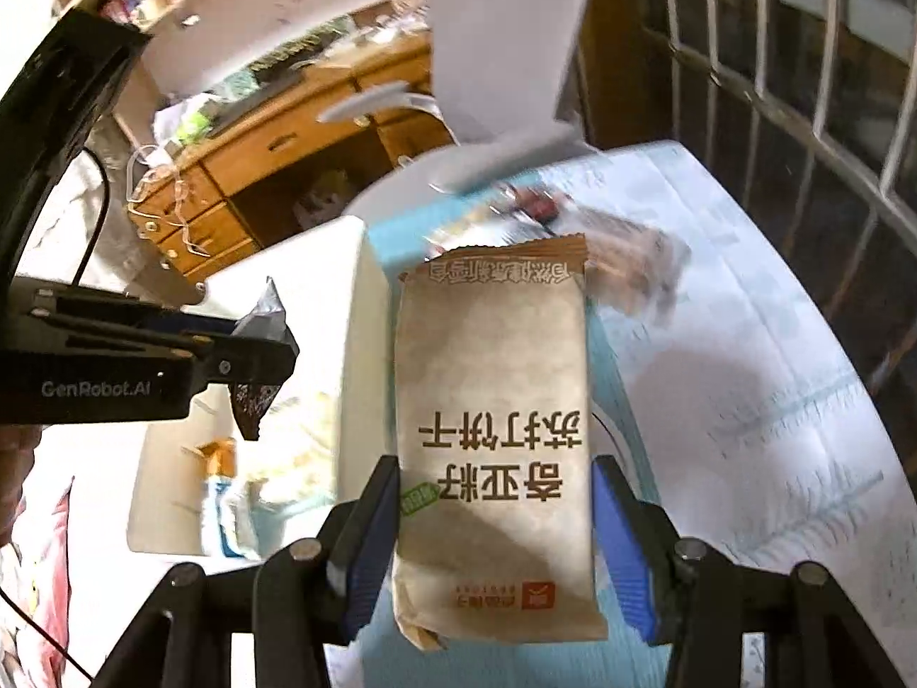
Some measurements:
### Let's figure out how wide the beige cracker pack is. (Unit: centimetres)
5 cm

